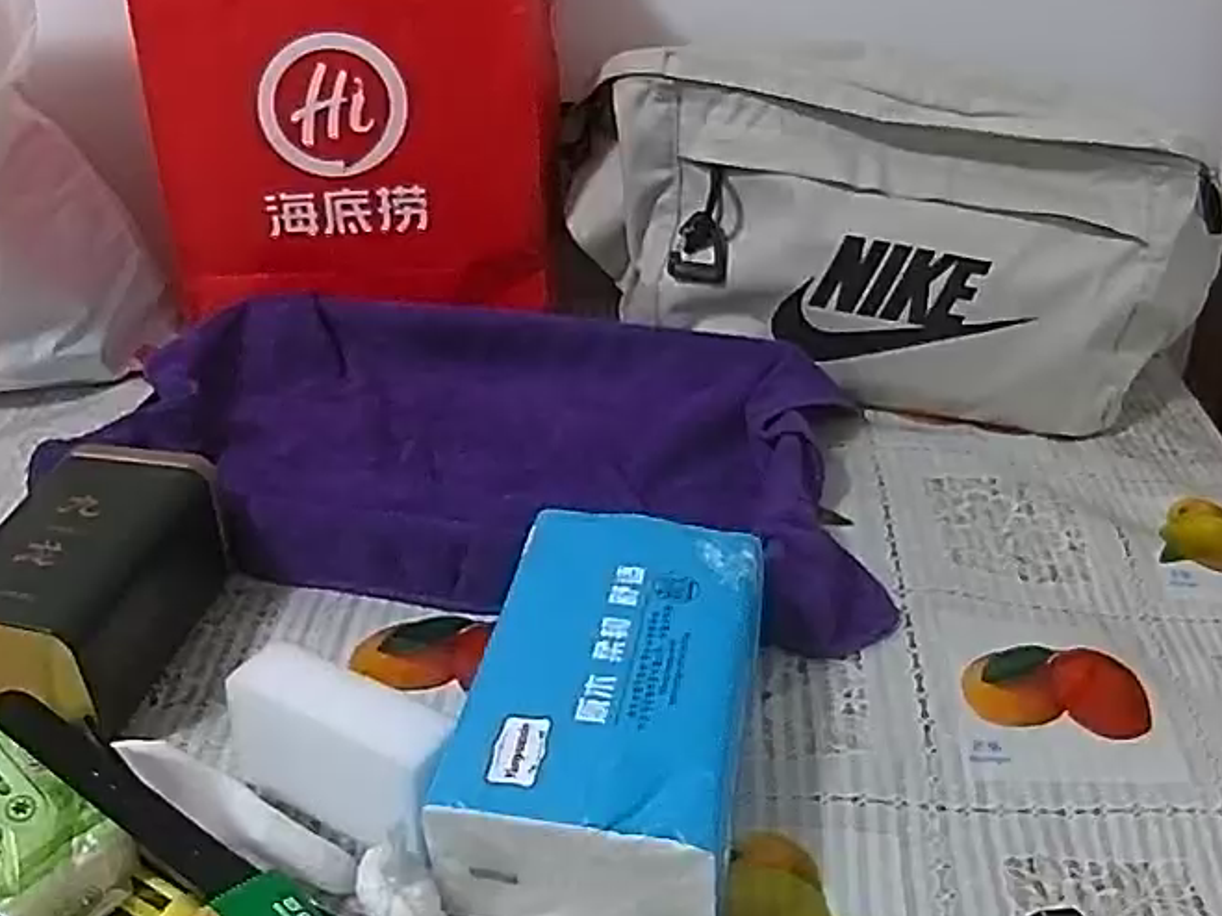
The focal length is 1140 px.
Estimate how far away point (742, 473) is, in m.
0.548
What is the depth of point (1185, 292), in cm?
57.9
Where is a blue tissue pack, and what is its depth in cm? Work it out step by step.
Pixel: (581, 783)
Endpoints: (464, 707), (740, 745)
Size in the image = √((740 - 464)² + (745 - 707)²) = 279 px
Actual size ≈ 8.7 cm
Distance = focal length · actual size / size in the image = 1140 · 8.7 / 279 = 35.5 cm
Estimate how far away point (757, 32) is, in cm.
66.5
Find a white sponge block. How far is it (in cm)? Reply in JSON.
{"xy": [334, 742], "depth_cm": 36.9}
